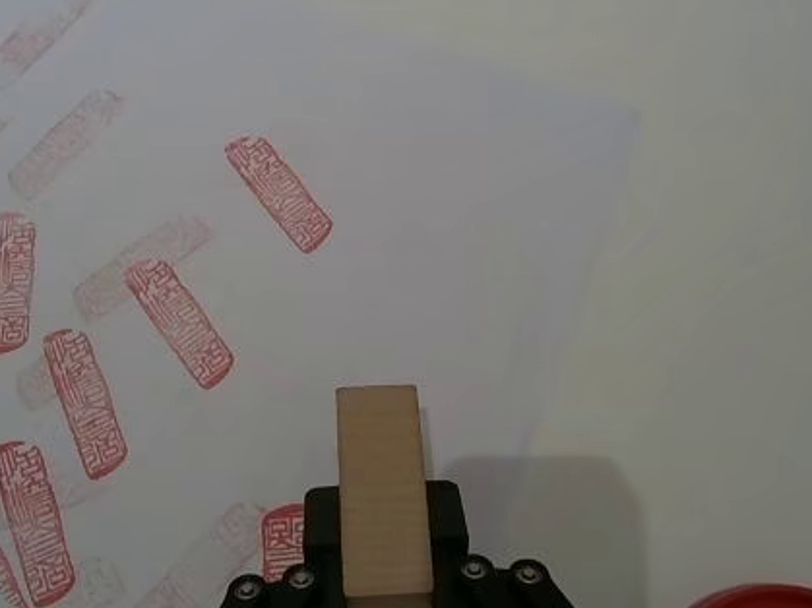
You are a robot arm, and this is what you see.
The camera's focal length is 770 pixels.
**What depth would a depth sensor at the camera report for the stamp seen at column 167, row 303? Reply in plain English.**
That's 209 mm.

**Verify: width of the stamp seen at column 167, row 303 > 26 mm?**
No.

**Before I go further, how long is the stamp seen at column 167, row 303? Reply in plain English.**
It comes to about 41 mm.

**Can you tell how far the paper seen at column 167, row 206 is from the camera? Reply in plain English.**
Roughly 218 mm from the viewpoint.

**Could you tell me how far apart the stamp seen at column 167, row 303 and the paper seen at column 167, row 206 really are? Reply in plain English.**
The distance is about 29 mm.

